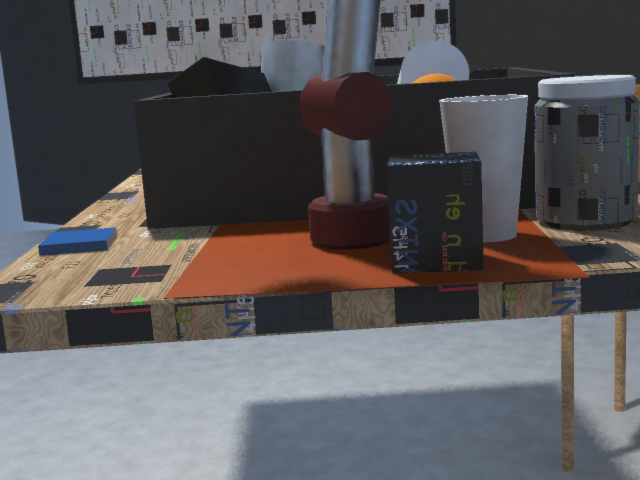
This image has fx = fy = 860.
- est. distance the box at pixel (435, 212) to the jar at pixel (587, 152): 16.5 centimeters
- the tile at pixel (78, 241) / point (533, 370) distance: 208.7 centimeters
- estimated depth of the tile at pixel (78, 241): 73.4 centimeters
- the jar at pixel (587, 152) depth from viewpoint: 67.4 centimeters
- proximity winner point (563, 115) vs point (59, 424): Point (563, 115)
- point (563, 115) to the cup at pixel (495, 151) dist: 7.1 centimeters
